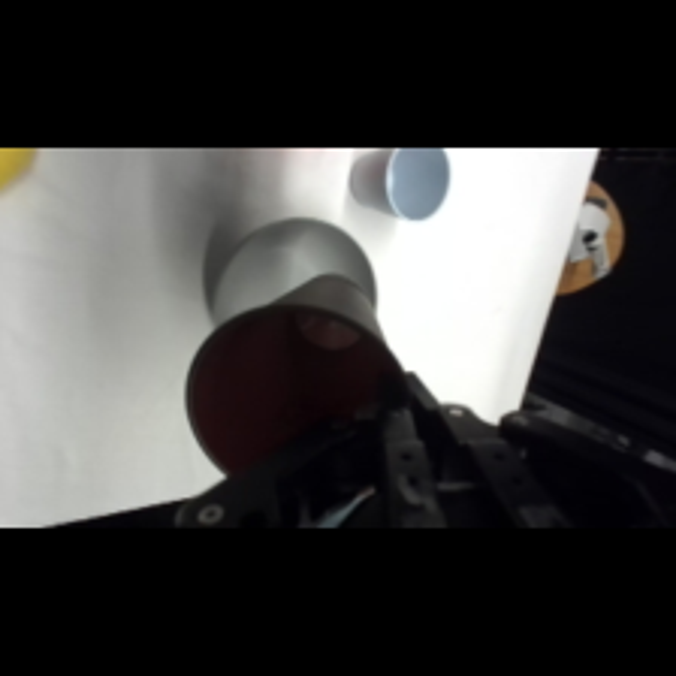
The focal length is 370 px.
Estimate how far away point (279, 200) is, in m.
0.380
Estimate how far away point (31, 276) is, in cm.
30.4
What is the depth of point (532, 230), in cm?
58.7
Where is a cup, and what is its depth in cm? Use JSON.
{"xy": [408, 185], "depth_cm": 41.2}
